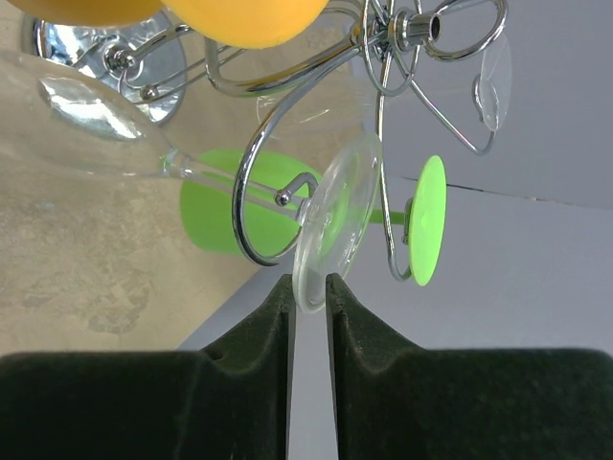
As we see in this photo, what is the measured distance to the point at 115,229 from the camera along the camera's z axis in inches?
16.39

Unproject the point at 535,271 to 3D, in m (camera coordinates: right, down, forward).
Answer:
(0.309, 0.051, 0.516)

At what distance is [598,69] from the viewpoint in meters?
0.46

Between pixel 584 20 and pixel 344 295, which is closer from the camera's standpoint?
pixel 344 295

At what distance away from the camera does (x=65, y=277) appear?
38.9cm

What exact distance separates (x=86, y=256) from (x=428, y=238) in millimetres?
359

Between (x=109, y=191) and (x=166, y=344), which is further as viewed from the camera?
(x=166, y=344)

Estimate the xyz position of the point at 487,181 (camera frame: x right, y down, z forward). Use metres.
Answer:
(0.306, -0.094, 0.657)

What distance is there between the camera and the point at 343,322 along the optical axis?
0.09 meters

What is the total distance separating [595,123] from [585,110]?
22 mm

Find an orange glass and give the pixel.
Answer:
(249,19)

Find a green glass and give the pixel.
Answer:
(428, 222)

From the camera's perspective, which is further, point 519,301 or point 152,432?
point 519,301

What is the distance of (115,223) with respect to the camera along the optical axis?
16.32 inches

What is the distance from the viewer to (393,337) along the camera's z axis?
8.2 cm

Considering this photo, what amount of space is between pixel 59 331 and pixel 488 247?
573 millimetres

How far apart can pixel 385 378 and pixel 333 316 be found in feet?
0.17

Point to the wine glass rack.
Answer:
[402, 24]

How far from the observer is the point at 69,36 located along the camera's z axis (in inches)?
12.89

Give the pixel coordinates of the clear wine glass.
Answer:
(335, 220)

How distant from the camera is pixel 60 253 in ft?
1.25
